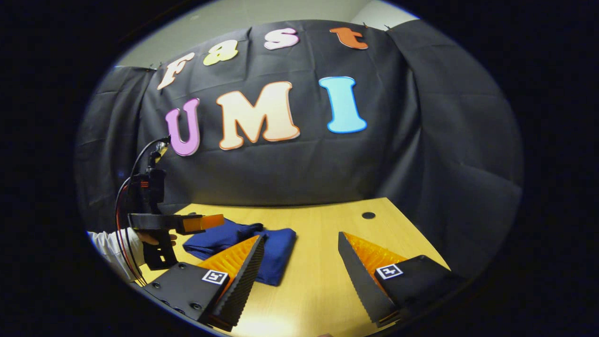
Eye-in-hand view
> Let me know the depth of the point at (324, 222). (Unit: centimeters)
53.1 cm.
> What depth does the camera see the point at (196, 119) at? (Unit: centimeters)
Estimated at 58.1 cm.
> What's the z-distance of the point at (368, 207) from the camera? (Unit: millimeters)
That's 573 mm.
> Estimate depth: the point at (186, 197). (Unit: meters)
That's 0.745 m.
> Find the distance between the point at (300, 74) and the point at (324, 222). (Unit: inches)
The distance is about 29.0 in.
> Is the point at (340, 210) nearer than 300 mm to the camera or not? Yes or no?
no
